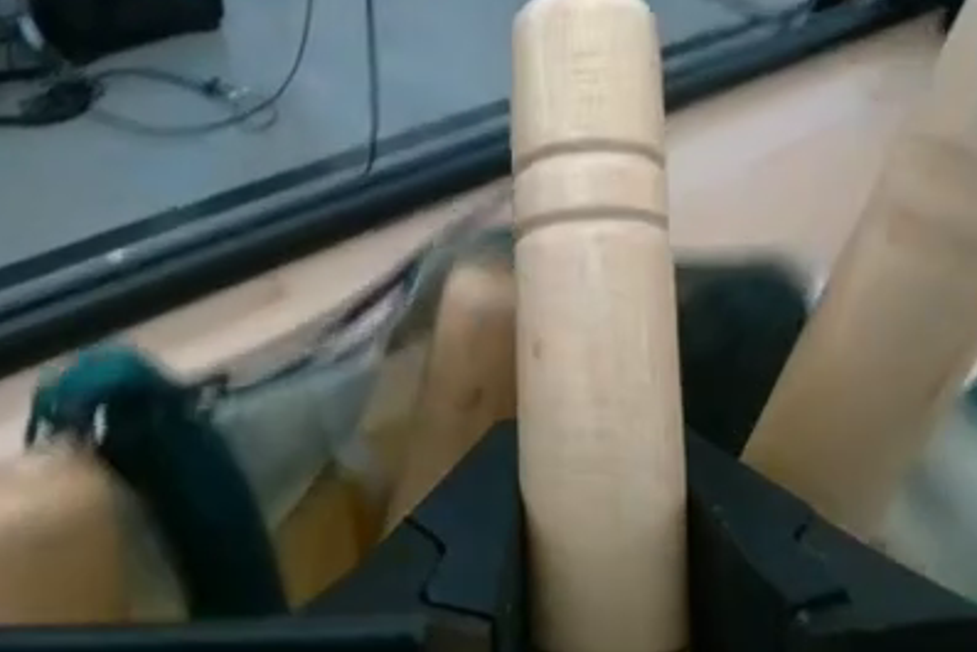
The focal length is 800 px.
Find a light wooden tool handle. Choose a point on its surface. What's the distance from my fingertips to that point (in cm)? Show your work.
Where the fingertips would meet: at (572, 445), depth ≈ 11.0 cm
Light wooden tool handle: at (591, 225), depth ≈ 8.4 cm
Forward = object depth - fingertip depth = 8.4 - 11.0 = -2.6 cm
Right of the fingertips ≈ 0.0 cm
Down from the fingertips ≈ -2.8 cm
Distance = sqrt(forward^2 + right^2 + down^2) = sqrt((-2.6)^2 + 0.0^2 + (-2.8)^2) = 3.8 cm
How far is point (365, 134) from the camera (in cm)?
204.1
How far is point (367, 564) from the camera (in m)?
0.067
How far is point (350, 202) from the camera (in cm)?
36.6
